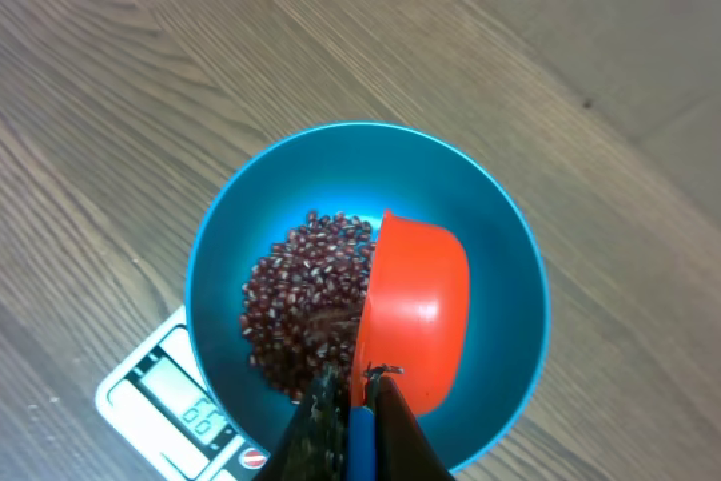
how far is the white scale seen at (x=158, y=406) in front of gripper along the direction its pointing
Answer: 11 centimeters
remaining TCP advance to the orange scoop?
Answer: 3 centimeters
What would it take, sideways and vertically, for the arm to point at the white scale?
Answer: 12 centimeters left; 11 centimeters down
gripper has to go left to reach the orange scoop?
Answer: No
